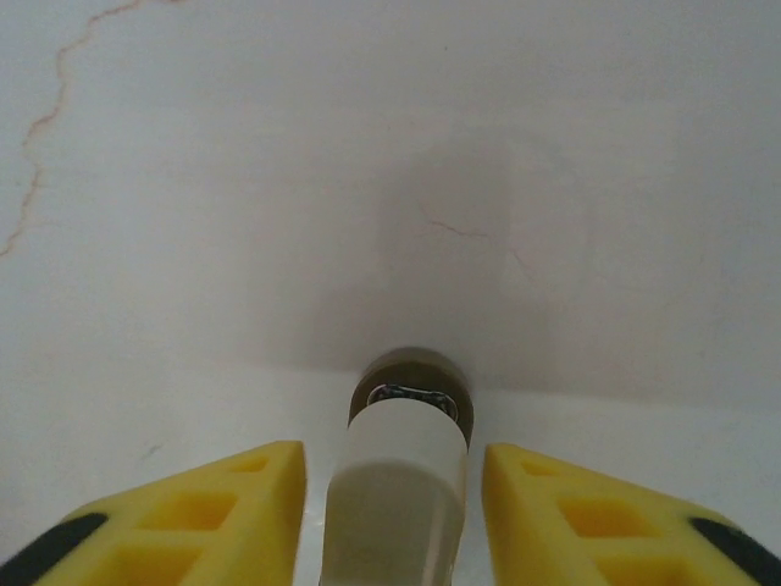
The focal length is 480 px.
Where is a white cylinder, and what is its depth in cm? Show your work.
Location: (397, 501)
Edges: (338, 463), (467, 475)
Size in pixels = sqrt((467 - 338)^2 + (475 - 463)^2) = 130 px
Actual size: about 2.1 cm
Depth = focal length * actual size / size in pixels = 480 * 2.1 / 130 = 7.8 cm
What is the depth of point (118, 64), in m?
0.105
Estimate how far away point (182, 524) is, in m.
0.072
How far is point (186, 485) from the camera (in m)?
0.071
